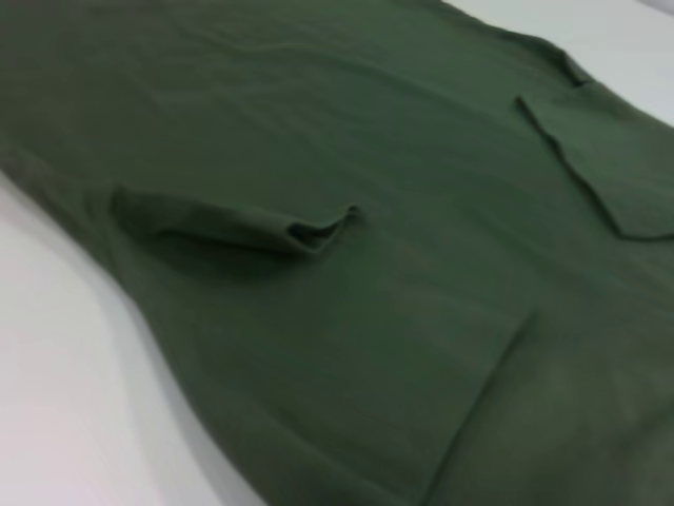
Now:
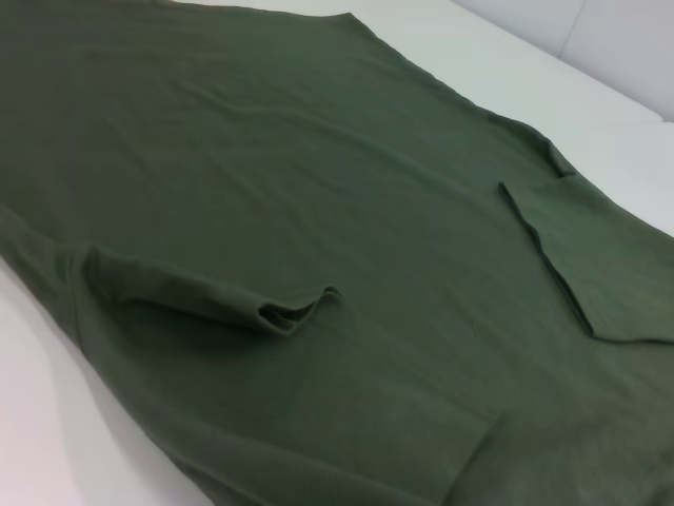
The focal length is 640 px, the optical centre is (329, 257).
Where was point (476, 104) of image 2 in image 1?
[485, 23]
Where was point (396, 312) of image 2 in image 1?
[421, 228]
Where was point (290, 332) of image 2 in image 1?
[318, 251]
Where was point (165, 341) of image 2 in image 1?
[198, 268]
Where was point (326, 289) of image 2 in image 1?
[350, 208]
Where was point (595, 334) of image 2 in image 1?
[623, 234]
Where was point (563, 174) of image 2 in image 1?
[581, 83]
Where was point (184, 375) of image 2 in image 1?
[220, 298]
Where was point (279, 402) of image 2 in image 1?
[314, 316]
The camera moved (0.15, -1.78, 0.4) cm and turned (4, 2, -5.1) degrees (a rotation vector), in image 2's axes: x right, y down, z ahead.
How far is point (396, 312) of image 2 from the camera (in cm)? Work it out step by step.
Match in image 1: (421, 228)
Lens distortion: small
With the camera's turn undone = (421, 228) rotated by (-4, -2, 5.1) degrees = (399, 280)
Parallax in y = 280 - 312 = -32 px
Pixels from centre = 280 - 257 = 23 px
Depth = (focal length × move down - pixels from centre × move ahead) / parallax = (640 × (-1.78) - 23 × 0.4) / (-32) = (-1139.2 - 9.2) / (-32) = -1148.4 / (-32) = 35.9 cm
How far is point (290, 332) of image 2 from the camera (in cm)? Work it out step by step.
Match in image 1: (318, 251)
Lens distortion: small
With the camera's turn undone = (318, 251) rotated by (-4, -2, 5.1) degrees = (294, 294)
Parallax in y = 294 - 332 = -38 px
Pixels from centre = 294 - 257 = 37 px
Depth = (focal length × move down - pixels from centre × move ahead) / parallax = (640 × (-1.78) - 37 × 0.4) / (-38) = (-1139.2 - 14.8) / (-38) = -1154 / (-38) = 30.4 cm
